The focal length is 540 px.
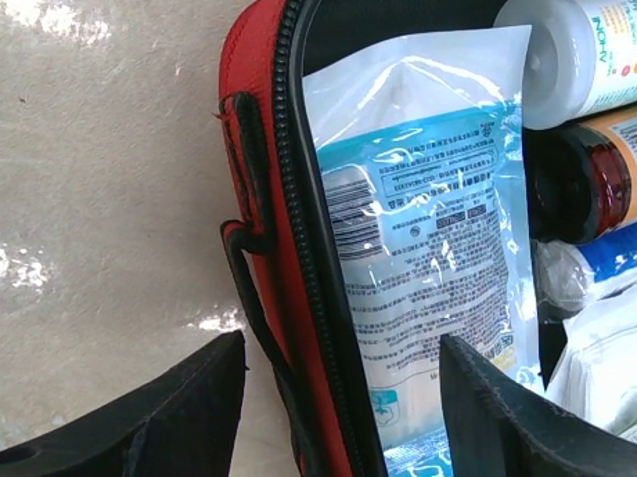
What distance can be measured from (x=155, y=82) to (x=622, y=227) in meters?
0.180

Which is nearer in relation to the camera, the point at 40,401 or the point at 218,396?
the point at 218,396

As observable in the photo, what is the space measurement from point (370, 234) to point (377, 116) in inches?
1.50

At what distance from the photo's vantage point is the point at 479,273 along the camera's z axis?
0.639 feet

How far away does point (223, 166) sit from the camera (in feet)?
0.620

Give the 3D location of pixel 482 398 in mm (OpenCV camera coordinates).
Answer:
(29, 29, 94)

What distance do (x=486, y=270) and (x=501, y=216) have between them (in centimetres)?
2.1

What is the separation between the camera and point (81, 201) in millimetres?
179

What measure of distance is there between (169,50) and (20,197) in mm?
65

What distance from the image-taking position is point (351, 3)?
7.34 inches

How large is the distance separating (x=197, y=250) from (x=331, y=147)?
2.39 inches

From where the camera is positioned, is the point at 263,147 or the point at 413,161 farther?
the point at 413,161

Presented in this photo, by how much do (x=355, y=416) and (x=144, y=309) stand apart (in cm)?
9.6

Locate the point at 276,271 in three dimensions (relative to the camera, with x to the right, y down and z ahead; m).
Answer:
(-0.011, 0.009, 0.144)

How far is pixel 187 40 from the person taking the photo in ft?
0.585

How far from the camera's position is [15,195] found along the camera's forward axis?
0.570 feet

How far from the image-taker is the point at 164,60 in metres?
0.177

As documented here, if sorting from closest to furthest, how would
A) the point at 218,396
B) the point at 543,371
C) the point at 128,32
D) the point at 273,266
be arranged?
1. the point at 218,396
2. the point at 273,266
3. the point at 128,32
4. the point at 543,371

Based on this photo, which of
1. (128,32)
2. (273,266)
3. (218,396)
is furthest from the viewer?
(128,32)

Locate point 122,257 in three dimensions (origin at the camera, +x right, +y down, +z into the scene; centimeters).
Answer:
(-6.5, 0.7, 18.6)

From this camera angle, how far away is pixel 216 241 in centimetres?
19.4

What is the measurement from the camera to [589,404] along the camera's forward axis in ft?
0.739

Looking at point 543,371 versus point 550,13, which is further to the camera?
point 543,371
